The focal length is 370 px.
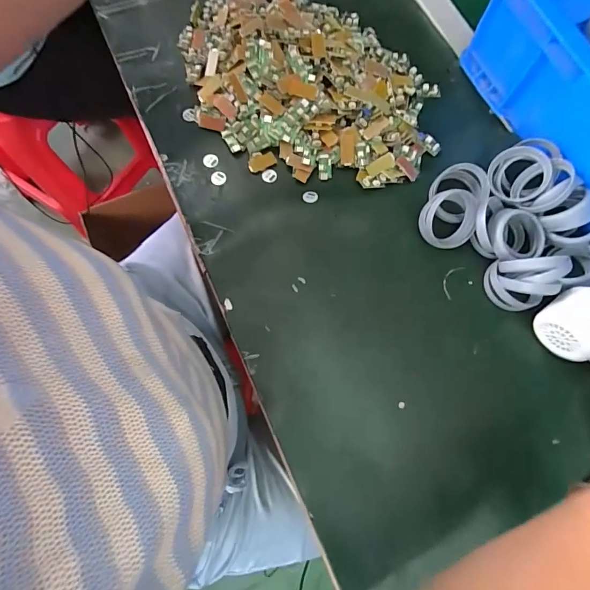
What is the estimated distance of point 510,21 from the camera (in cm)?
38.3

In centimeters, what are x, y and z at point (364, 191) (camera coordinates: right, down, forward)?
(7.8, -11.7, 41.3)

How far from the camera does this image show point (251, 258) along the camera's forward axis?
1.272 feet

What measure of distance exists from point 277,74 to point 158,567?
447 mm

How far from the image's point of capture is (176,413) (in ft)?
0.779

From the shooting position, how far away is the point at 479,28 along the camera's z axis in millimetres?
429

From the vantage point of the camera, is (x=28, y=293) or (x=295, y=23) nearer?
(x=28, y=293)

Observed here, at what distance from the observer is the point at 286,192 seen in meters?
0.416

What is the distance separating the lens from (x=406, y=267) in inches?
15.68

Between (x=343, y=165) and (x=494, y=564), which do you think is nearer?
(x=494, y=564)

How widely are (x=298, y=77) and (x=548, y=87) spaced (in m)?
0.261

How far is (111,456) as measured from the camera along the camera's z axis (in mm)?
200

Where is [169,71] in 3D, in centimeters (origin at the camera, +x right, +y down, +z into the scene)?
(-15.8, -28.1, 46.4)

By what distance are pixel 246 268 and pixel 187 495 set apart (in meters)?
0.222

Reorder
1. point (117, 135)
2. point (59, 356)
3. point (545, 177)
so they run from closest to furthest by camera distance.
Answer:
1. point (59, 356)
2. point (545, 177)
3. point (117, 135)

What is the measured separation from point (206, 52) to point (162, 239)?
0.263m

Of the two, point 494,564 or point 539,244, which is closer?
point 494,564

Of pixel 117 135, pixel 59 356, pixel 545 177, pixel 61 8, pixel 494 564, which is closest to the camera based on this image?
pixel 59 356

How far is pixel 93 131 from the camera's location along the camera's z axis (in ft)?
4.427

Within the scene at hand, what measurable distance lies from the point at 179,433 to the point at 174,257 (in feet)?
1.235

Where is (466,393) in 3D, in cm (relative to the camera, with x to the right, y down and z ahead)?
(18.4, 10.5, 39.3)

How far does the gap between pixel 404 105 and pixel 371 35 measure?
10.9 cm

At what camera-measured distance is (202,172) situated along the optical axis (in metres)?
0.423
